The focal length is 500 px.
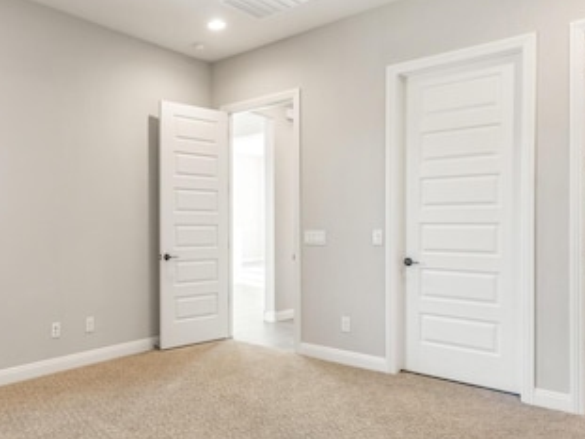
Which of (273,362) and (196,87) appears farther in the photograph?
(196,87)

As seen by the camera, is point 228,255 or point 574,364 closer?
point 574,364

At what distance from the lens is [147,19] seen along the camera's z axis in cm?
414

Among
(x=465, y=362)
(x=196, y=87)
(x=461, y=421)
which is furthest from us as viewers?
(x=196, y=87)

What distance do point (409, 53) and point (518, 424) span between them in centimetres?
266

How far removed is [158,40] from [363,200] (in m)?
2.42

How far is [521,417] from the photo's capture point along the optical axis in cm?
343

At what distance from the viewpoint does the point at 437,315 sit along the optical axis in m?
4.16

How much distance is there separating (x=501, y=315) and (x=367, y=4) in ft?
8.38

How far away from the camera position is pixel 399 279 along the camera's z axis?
4.26 m

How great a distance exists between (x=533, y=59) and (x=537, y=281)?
1448mm

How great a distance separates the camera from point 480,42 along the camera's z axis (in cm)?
385

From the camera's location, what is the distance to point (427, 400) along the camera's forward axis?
12.0ft

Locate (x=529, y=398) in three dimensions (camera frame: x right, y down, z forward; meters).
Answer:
(1.48, 1.16, 3.68)

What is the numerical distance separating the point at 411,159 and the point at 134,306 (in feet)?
8.85

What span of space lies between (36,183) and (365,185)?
268 centimetres

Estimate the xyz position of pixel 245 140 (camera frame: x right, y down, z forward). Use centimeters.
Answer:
(-102, -162, 1023)

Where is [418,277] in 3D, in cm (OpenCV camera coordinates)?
(94, 46, 424)

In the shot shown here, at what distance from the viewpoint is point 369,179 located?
4341mm

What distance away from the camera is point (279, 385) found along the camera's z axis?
381cm

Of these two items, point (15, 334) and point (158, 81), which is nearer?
point (15, 334)

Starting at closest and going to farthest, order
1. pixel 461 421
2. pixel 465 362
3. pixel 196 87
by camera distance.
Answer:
pixel 461 421, pixel 465 362, pixel 196 87

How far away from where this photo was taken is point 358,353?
4.40 meters
